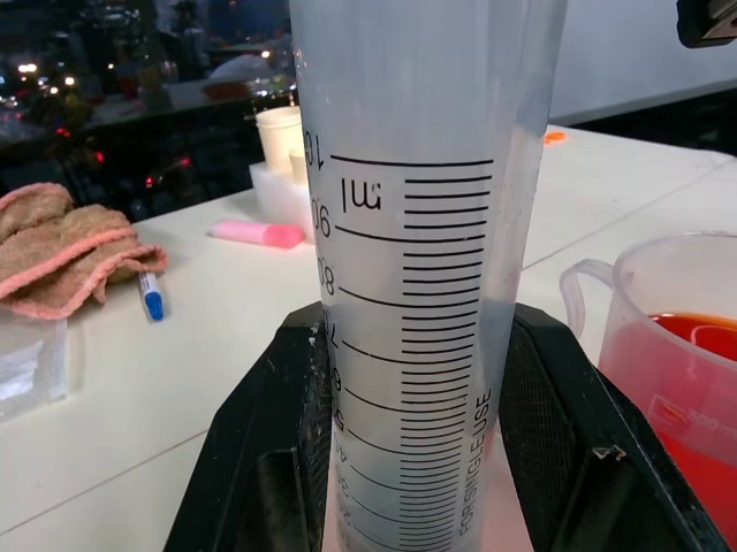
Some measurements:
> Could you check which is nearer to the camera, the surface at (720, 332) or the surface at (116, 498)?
The surface at (720, 332)
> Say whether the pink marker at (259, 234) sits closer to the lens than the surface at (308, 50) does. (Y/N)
N
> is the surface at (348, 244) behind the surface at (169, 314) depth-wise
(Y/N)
N
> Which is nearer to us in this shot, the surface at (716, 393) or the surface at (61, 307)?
The surface at (716, 393)
